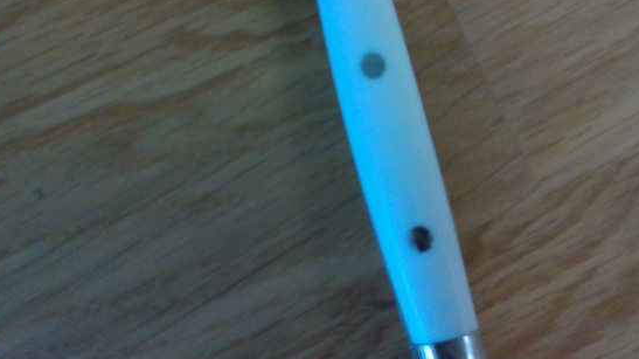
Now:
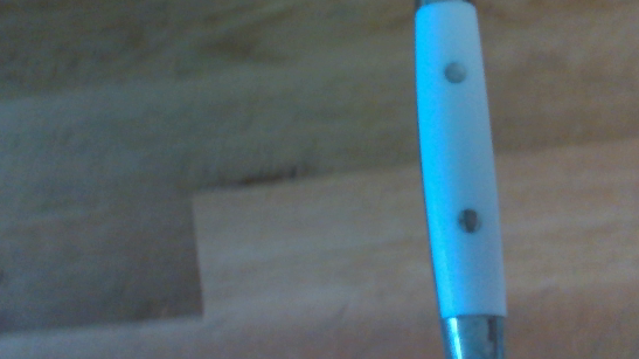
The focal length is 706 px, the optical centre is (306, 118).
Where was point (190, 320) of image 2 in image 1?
out of view
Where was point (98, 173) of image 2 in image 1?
out of view
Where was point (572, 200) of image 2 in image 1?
out of view
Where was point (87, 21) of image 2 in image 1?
out of view
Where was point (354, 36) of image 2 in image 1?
out of view
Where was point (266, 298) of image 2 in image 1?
out of view
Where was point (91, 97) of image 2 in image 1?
out of view
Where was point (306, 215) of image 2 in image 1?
out of view
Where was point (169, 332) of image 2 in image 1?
out of view
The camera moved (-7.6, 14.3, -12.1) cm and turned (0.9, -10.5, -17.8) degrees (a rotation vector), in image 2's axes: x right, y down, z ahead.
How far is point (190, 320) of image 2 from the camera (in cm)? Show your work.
Match in image 1: out of view, so can't triangulate
Depth ≈ 29.6 cm
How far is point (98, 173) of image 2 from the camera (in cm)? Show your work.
Match in image 1: out of view, so can't triangulate
Depth ≈ 31.3 cm
